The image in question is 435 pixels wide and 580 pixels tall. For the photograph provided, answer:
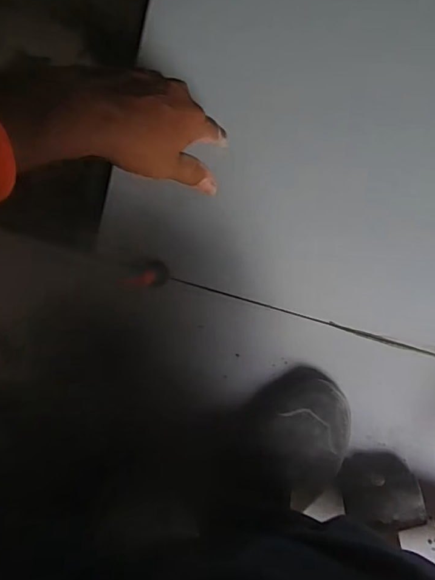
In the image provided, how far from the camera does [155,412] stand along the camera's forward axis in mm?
564

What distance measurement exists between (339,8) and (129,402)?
51.4 centimetres

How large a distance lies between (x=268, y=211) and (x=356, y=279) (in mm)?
137

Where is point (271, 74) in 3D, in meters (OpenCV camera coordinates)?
(0.066, -0.257, 0.523)

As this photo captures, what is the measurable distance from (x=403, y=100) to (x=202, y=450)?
0.471 meters

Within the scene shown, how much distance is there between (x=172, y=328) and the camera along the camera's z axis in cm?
57.4

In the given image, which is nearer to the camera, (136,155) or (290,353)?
(136,155)

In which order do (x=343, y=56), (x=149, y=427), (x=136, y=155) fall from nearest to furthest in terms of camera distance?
(x=136, y=155), (x=343, y=56), (x=149, y=427)

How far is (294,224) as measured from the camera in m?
0.552

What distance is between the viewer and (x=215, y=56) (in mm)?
527

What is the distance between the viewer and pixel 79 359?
536 mm

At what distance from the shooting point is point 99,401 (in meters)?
0.544

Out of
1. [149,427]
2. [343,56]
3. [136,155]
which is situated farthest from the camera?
[149,427]

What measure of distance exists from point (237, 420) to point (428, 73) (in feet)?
1.510

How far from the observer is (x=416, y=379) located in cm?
51.5

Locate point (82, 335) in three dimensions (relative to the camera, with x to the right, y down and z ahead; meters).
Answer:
(-0.145, 0.049, 0.539)

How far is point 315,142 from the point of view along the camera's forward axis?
528 mm

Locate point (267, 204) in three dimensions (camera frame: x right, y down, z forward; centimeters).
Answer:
(6.4, -10.7, 55.8)

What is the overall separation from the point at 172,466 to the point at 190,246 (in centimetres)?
25.9

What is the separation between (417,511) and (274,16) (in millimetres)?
583

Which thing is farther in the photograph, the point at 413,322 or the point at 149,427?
the point at 149,427

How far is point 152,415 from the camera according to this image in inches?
22.16
